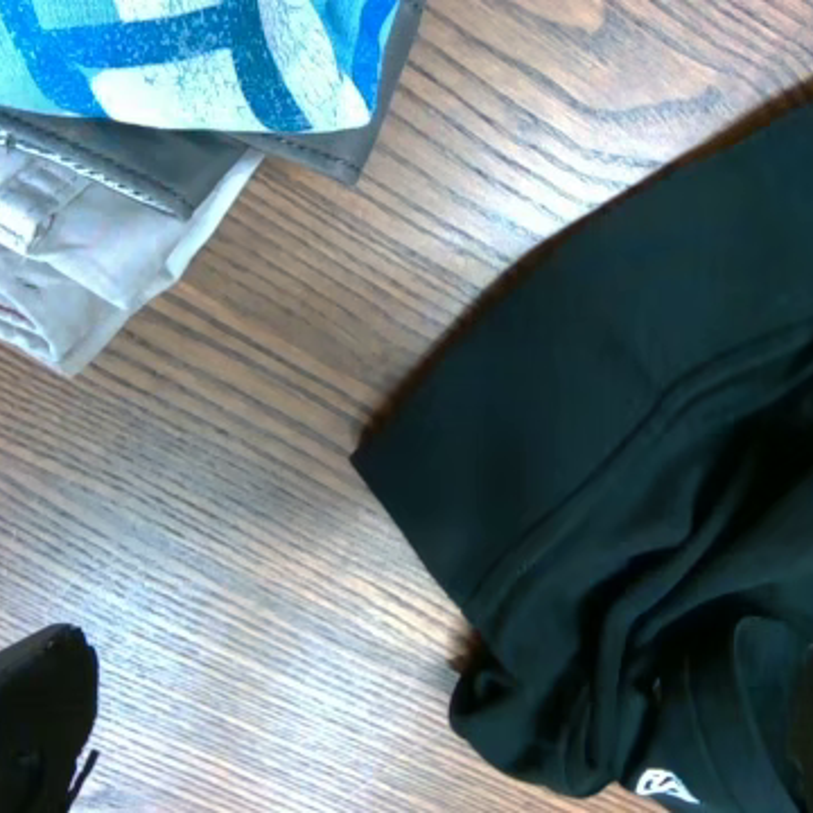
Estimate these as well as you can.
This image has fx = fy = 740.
### Which side of the white logo is its near side to the gripper, left or right, as the camera sees it?
(A) left (B) right
A

### Suppose the planner flips the frame vertically. Which side, right or left, holds the white logo?
(A) left (B) right
B

